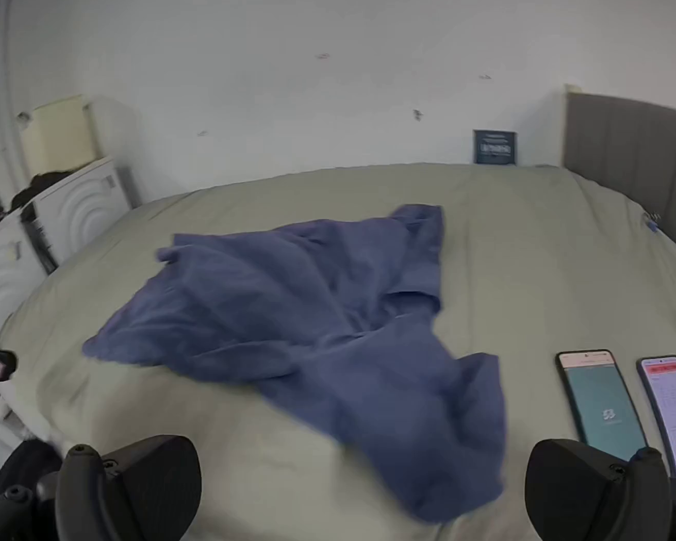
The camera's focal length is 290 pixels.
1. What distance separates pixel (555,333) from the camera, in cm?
About 27.7cm.
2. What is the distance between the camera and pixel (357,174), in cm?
Depth: 98.7cm.
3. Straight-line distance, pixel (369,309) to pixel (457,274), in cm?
14.6cm
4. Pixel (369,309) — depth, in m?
About 0.360m from the camera.
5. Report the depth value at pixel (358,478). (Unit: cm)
Estimated at 19.8cm.
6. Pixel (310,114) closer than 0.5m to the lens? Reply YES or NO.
NO
